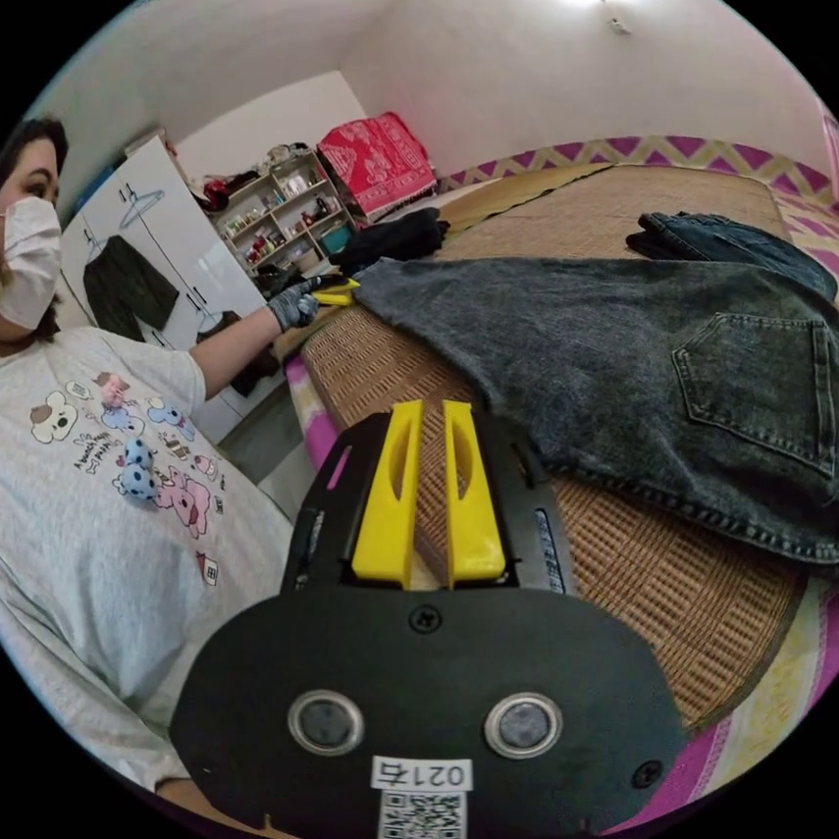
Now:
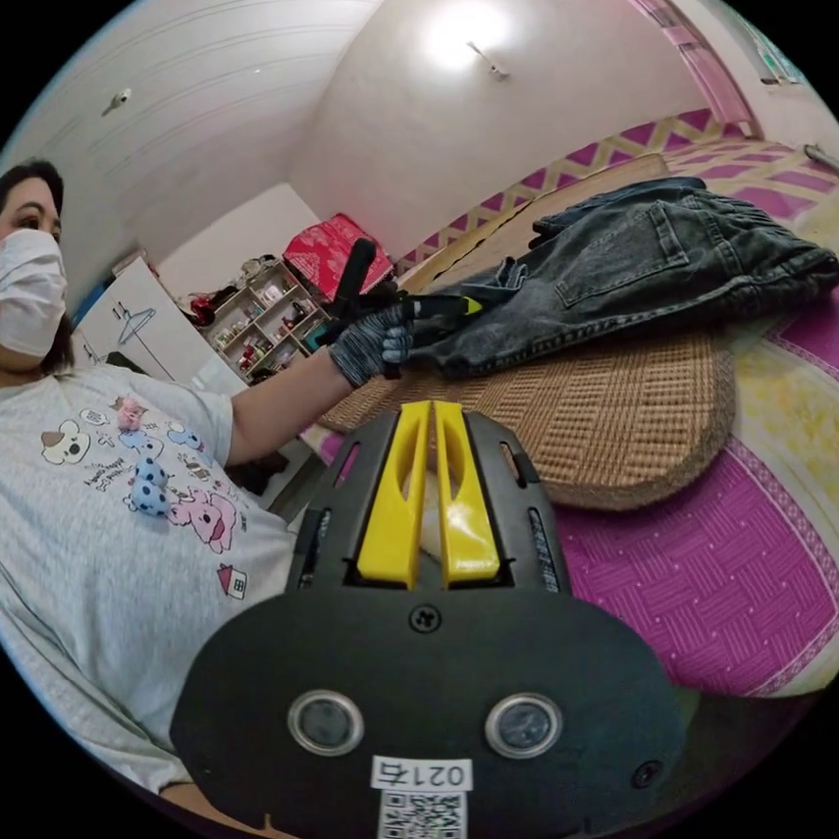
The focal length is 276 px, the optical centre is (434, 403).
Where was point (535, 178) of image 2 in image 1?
[624, 143]
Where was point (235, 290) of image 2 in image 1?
[256, 177]
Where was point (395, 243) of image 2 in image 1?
[446, 158]
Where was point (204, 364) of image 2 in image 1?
[210, 249]
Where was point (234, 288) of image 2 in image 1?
[255, 173]
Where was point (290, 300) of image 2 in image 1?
[315, 195]
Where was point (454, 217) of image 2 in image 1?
[520, 150]
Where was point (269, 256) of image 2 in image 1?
[301, 144]
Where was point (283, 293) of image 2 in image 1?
[308, 186]
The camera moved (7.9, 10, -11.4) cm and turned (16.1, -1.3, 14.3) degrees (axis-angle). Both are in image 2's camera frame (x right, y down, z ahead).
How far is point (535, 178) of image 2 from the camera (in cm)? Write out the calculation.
In image 1: (624, 143)
Lens distortion: too large to triangulate
Estimated depth ≈ 143.4 cm
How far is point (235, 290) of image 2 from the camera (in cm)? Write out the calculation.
In image 1: (256, 177)
Lens distortion: too large to triangulate
Estimated depth ≈ 240.1 cm
